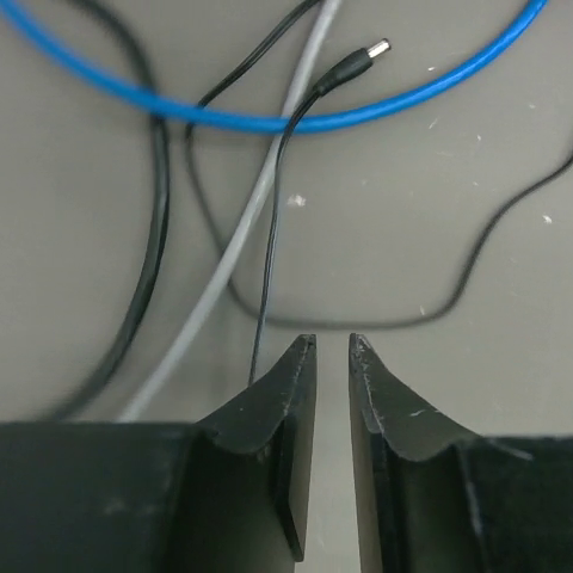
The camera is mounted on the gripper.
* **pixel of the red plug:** not in this picture
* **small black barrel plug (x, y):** column 364, row 57
